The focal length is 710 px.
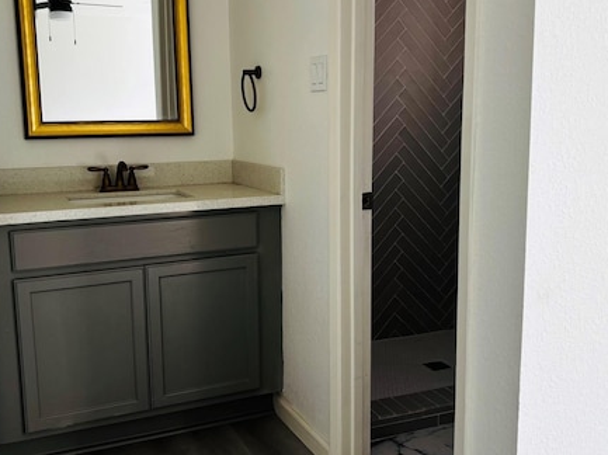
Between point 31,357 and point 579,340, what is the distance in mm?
1737

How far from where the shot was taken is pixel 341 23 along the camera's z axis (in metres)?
2.12

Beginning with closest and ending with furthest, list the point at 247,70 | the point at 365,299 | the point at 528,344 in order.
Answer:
the point at 528,344 < the point at 365,299 < the point at 247,70

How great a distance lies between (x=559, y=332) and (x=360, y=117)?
3.07ft

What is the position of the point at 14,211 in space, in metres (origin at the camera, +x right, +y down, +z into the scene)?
(-0.95, -0.05, 2.30)

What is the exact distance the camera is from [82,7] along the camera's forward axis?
9.03 feet

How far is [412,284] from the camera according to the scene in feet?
11.9

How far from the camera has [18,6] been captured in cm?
266

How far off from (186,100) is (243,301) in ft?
3.00

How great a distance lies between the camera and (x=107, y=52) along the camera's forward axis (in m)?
2.81

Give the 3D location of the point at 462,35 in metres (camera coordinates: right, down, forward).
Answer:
(0.79, -0.96, 3.54)

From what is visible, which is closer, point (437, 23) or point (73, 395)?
point (73, 395)

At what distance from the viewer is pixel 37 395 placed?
2400 millimetres

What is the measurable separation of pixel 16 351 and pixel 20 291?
21 centimetres

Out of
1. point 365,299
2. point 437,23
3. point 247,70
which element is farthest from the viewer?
point 437,23

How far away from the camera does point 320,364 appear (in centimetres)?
244

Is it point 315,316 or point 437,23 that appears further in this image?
point 437,23

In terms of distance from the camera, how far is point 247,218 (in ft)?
8.62

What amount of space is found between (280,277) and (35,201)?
941 millimetres

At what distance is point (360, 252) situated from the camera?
226 cm

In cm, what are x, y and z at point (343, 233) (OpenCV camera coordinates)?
(12, 2, 223)

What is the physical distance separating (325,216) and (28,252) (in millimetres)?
980
